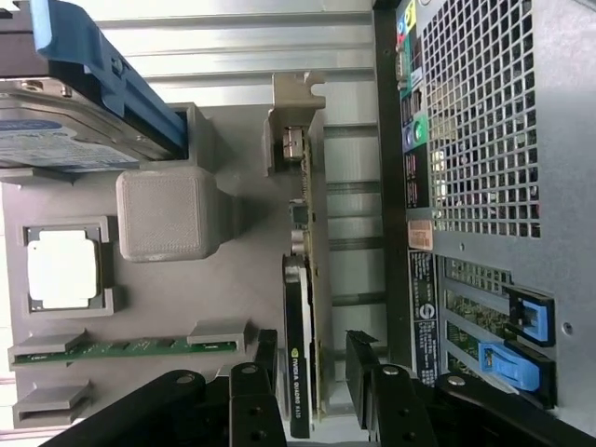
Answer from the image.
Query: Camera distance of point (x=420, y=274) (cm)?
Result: 25 centimetres
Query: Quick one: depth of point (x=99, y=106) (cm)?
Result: 12 centimetres
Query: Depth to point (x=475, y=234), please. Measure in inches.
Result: 6 inches
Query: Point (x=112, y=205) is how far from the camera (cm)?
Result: 25 centimetres
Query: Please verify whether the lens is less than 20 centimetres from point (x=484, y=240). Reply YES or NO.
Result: YES
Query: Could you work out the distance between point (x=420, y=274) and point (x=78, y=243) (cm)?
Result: 22 centimetres
